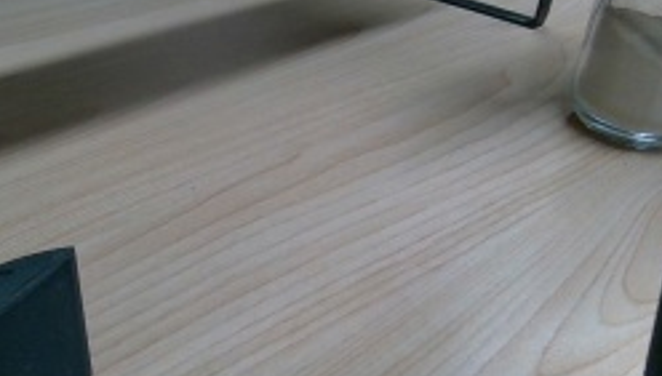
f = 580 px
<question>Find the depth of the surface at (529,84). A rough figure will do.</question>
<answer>Approx. 27 centimeters</answer>
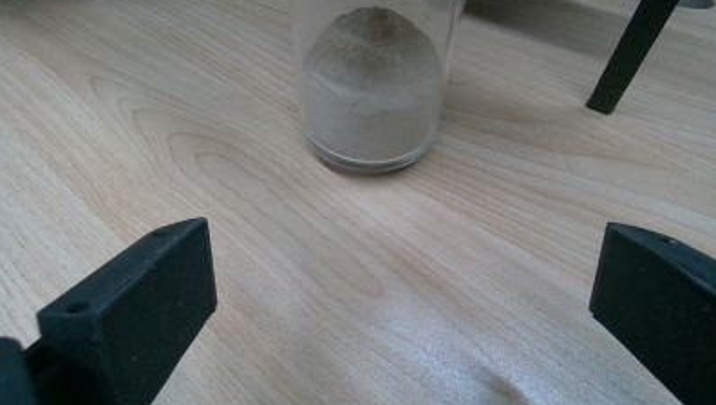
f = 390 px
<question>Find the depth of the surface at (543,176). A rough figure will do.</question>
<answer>Approx. 18 centimeters</answer>
